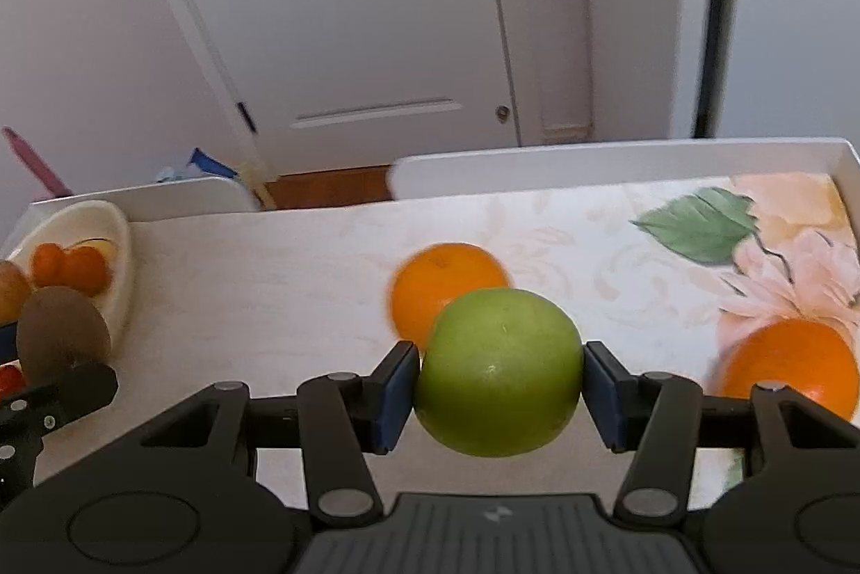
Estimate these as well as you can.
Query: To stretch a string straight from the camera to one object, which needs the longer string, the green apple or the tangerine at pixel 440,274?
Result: the tangerine
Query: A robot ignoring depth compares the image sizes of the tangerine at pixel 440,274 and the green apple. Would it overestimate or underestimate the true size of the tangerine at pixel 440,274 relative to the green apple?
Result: underestimate
